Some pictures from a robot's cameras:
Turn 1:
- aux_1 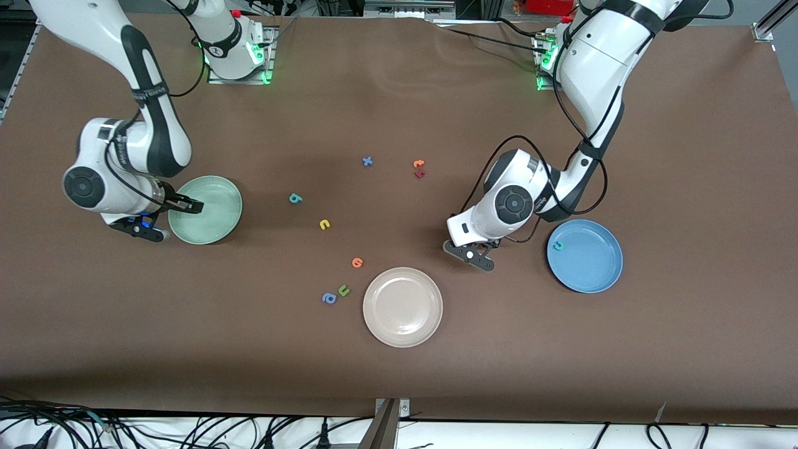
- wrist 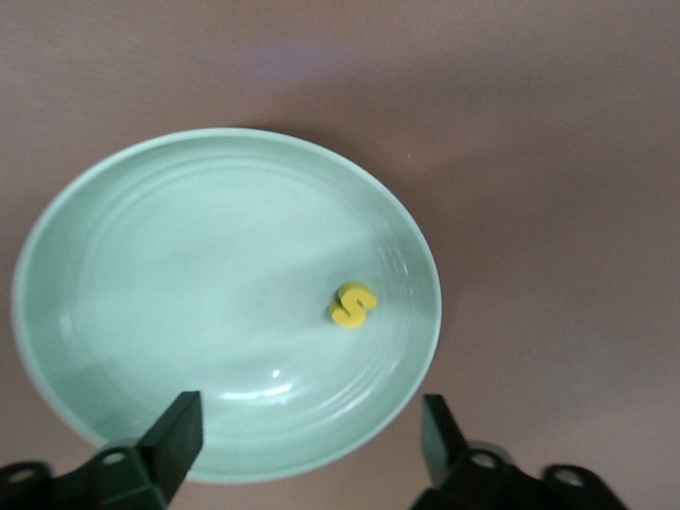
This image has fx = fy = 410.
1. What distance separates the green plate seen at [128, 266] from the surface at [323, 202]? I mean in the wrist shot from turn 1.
3.9 in.
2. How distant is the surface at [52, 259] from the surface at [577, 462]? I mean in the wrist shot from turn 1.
14.5 in.
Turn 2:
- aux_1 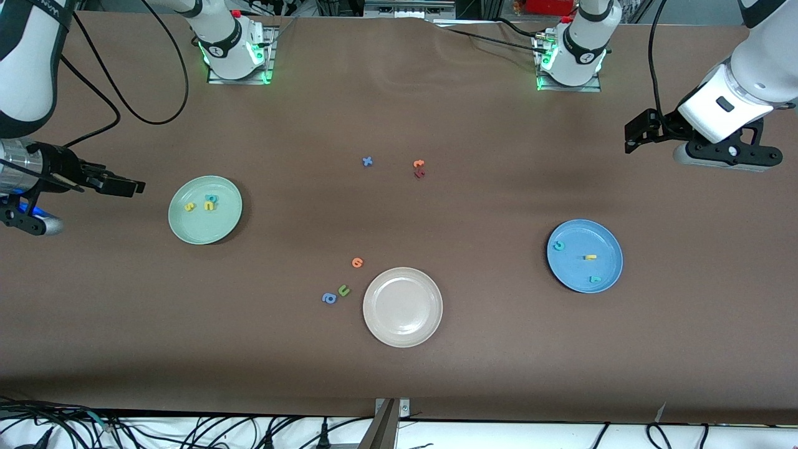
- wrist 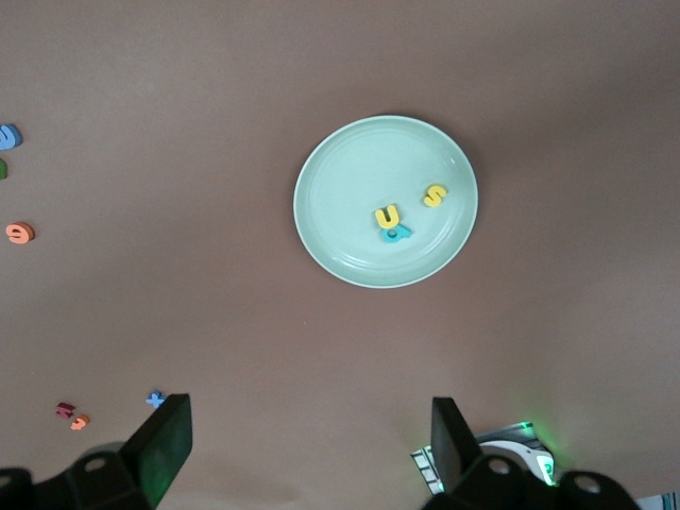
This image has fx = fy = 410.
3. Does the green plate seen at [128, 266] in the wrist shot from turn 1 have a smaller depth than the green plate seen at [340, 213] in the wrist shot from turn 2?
Yes.
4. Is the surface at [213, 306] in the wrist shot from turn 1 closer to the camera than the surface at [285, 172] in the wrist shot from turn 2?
Yes.
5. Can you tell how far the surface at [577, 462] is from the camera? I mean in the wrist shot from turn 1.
12.3 in.
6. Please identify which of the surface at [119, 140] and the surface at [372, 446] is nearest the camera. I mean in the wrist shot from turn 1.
The surface at [119, 140].
